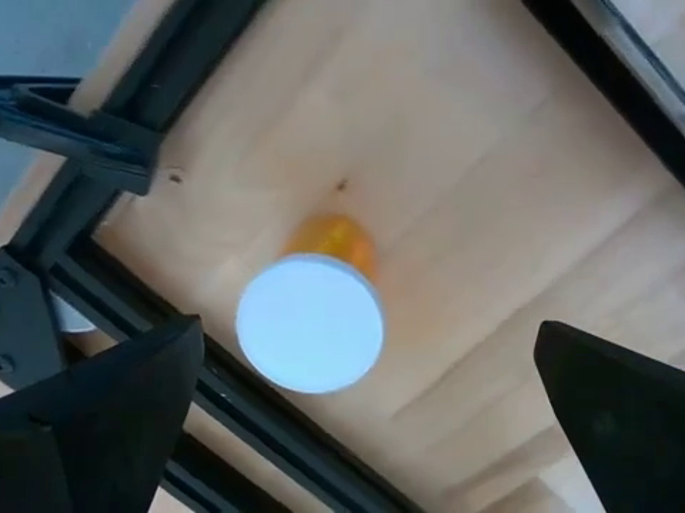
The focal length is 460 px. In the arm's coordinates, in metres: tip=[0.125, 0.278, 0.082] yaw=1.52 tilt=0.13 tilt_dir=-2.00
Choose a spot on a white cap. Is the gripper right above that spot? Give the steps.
White cap: at (311, 308)
Where the gripper would land: (375, 300)
Offset right in the picture: about -0.019 m
Offset up in the picture: about -0.003 m
Picture right, in the arm's axes = (cos(yaw), sin(yaw)) = (cos(1.52), sin(1.52)) = (0.051, 0.999)
Picture up, in the arm's axes = (-sin(yaw), cos(yaw)) = (-0.999, 0.051)
Move = offset right * picture right + offset up * picture up = -0.019 * (0.051, 0.999) + (-0.003) * (-0.999, 0.051) = (0.002, -0.019) m
New position = tip + move = (0.125, 0.278) + (0.002, -0.019) = (0.127, 0.259) m
Length of the move = sqrt(0.002^2 + (-0.019)^2) = 0.019 m
Lined up (within 0.02 m)? 0.019 < 0.02, so yes
